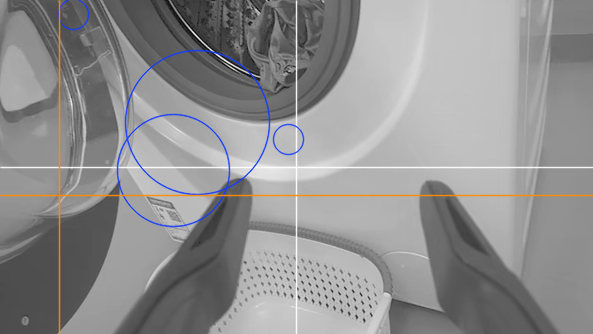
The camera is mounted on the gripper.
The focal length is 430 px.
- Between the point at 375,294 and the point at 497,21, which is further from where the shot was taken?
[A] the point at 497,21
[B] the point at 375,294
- B
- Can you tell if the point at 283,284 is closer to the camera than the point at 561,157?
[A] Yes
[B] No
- A
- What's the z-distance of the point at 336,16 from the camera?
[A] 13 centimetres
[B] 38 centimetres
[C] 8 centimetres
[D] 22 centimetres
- B
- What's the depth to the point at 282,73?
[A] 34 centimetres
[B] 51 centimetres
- B
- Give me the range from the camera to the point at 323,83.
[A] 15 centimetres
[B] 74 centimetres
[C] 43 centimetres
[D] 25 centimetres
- C
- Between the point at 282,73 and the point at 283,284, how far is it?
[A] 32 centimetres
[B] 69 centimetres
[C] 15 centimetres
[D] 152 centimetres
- A
